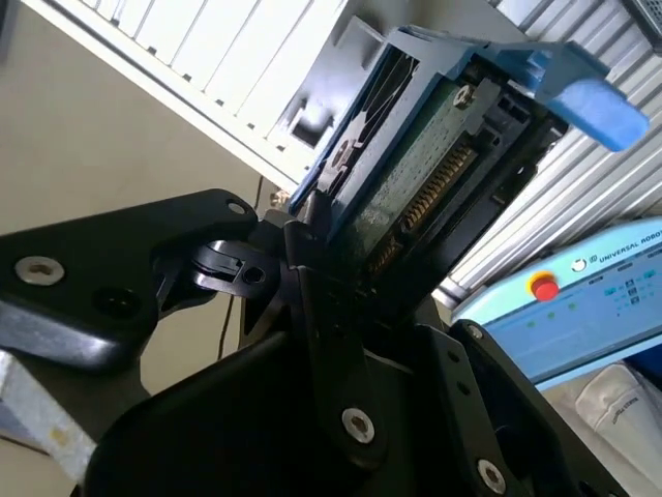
Prompt: depth of the disk at (434, 154)
Response: Around 4.2 inches.

Prompt: depth of point (449, 138)
Response: Around 4.1 inches.

Prompt: depth of point (207, 265)
Response: Around 4.2 inches.

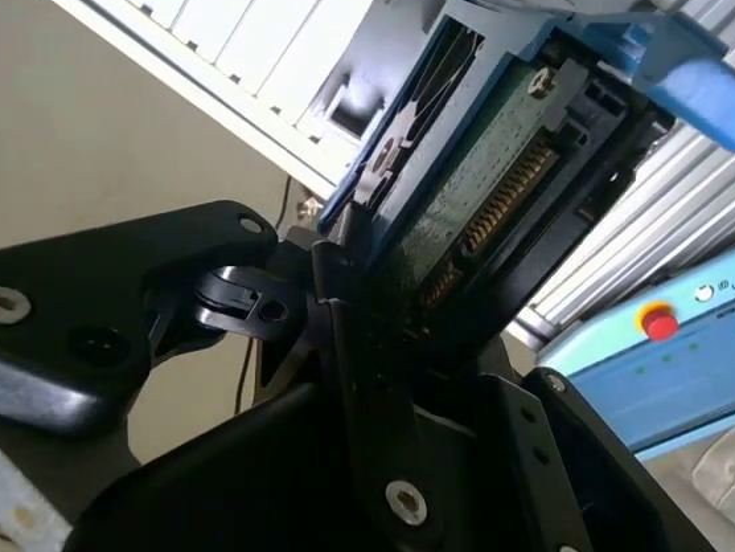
Prompt: depth of the light blue pendant at (688, 342)
Response: Around 20.5 inches.

Prompt: depth of point (488, 113)
Response: Around 4.6 inches.

Prompt: depth of point (91, 217)
Response: Around 57.4 inches.

